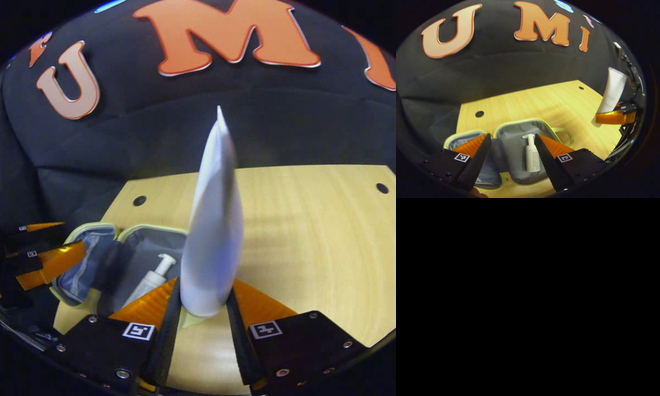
Comparing the spot at column 499, row 77 and the wooden table at column 546, row 101, the more distant object is the wooden table at column 546, row 101.
The spot at column 581, row 67 and the wooden table at column 546, row 101 are 433 mm apart.
From the lens, the spot at column 535, row 110 is about 514 mm away.
